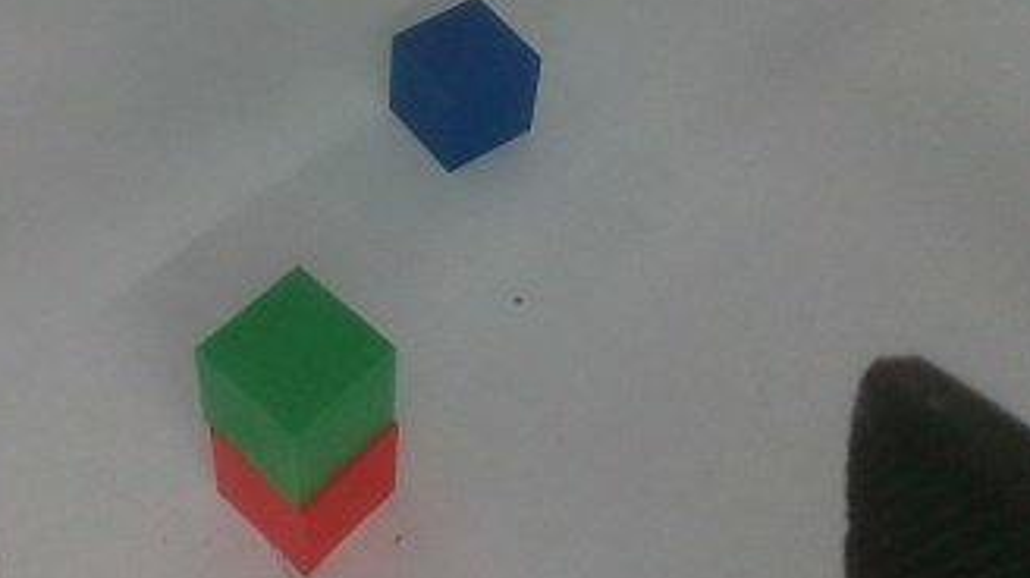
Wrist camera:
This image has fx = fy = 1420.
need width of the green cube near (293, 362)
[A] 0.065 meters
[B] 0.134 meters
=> A
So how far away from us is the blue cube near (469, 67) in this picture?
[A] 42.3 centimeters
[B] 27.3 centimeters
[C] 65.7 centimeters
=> C
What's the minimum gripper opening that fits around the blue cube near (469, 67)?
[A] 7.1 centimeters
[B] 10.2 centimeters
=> A
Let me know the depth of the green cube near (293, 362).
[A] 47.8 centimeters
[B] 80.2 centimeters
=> A
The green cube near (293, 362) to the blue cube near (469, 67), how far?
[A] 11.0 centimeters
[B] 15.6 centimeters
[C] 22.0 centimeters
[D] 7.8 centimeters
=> C
